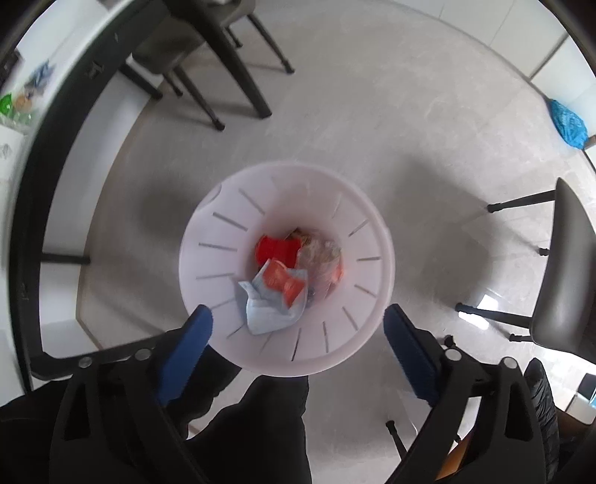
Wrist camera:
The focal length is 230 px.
(1) How far away from the viewer does pixel (246, 190) sit? (in mm)
Solution: Its depth is about 294 millimetres.
(2) Would pixel (370, 65) be more than 500 millimetres from the camera in this shot? Answer yes or no.
Solution: yes
(3) How do the white bin located at (287, 267) and pixel (440, 114) compare, which is closer to the camera?
Solution: The white bin located at (287, 267) sits closer.
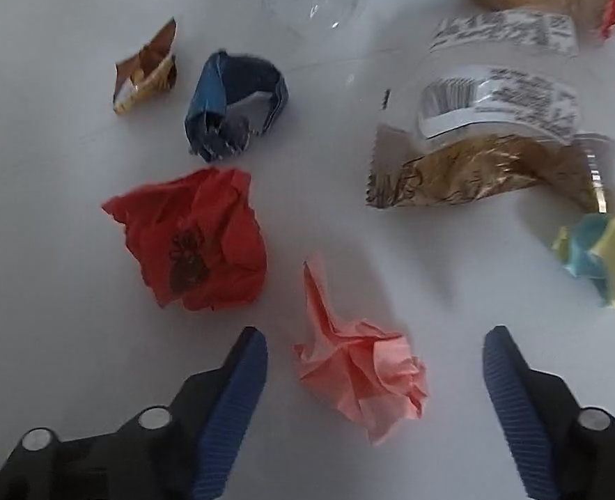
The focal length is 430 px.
(4) How far away from the viewer does pixel (243, 301) sit? (in mm)
Solution: Its depth is about 156 millimetres.
(5) Would the red paper located at (194, 239) be more than 66 millimetres from the camera in this shot? Answer yes or no.
Solution: yes
(6) How do pixel (49, 313) and pixel (507, 287) compare, which is closer to the camera?
Solution: Pixel (507, 287) sits closer.
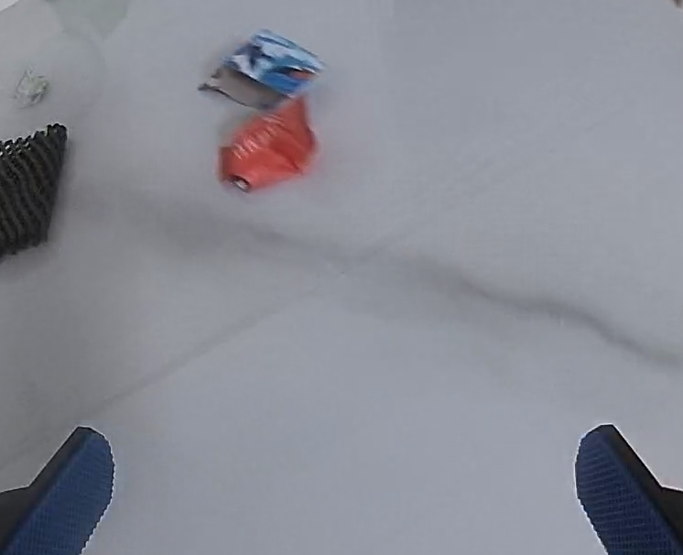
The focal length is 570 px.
(7) How far away from the viewer does the red wrapper located at (270, 147) sit? (in mm)
Solution: Its depth is about 352 millimetres.
(8) Would the round white table located at (436, 312) be more than 400 millimetres from the camera in this shot? Answer yes or no.
Solution: no
(9) How do pixel (366, 484) and pixel (568, 277) compare, which is closer to the camera?
Solution: Pixel (366, 484) sits closer.
